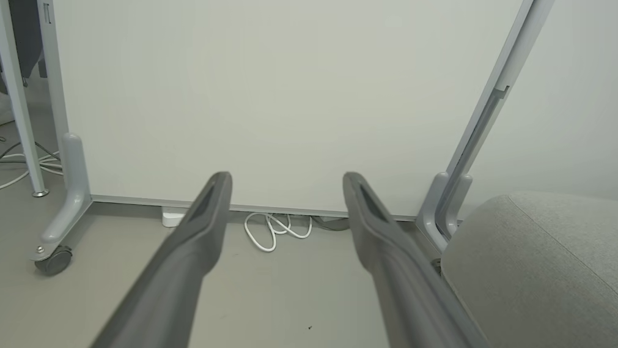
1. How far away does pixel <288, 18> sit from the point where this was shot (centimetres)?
58.5 cm from the camera.
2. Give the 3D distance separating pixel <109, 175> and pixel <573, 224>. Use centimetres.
Best guess: 94.5 cm.
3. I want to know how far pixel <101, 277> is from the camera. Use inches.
That's 24.5 in.
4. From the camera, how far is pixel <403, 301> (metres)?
I'd estimate 0.064 m.
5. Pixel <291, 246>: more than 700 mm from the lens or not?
yes
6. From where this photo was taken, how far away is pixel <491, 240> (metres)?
Its depth is about 0.567 m.
